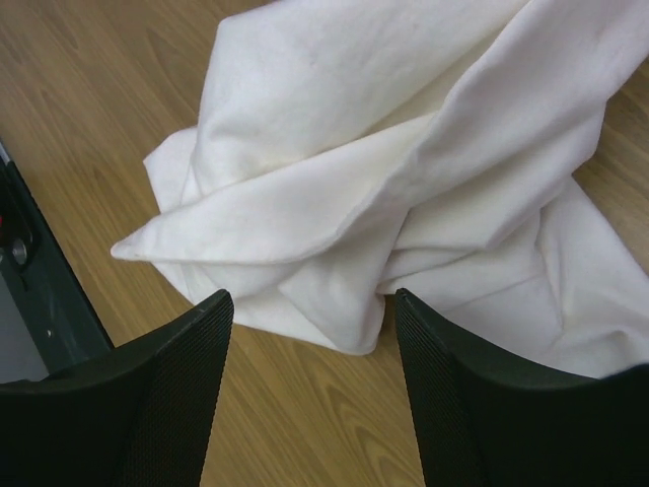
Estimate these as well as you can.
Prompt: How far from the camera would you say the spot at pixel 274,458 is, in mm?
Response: Maybe 283 millimetres.

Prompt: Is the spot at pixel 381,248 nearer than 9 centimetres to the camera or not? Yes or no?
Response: no

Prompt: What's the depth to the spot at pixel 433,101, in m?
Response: 0.142 metres.

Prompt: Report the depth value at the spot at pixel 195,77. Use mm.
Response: Approximately 287 millimetres.

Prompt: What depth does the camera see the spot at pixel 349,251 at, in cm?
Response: Looks like 18.0 centimetres.

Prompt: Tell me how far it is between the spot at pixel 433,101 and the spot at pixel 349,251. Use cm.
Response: Roughly 7.2 centimetres.

